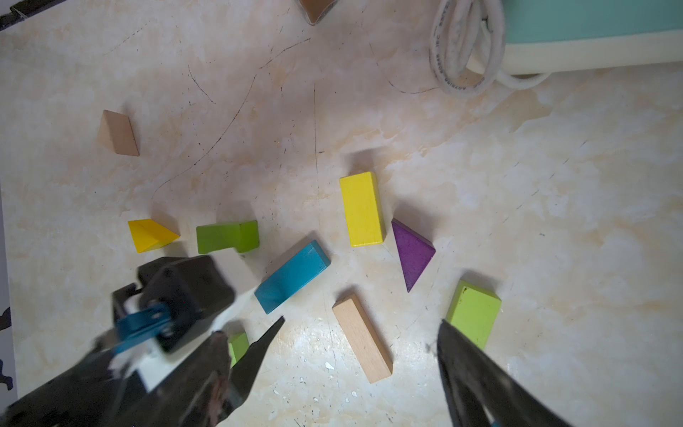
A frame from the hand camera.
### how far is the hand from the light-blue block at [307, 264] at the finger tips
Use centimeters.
It's 15.3 centimeters.

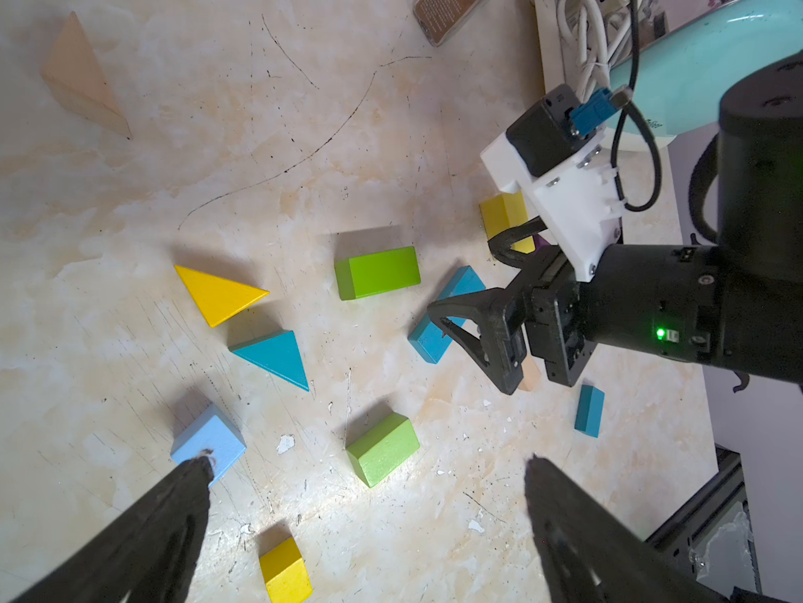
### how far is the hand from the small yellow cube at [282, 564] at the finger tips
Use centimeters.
It's 17.9 centimeters.

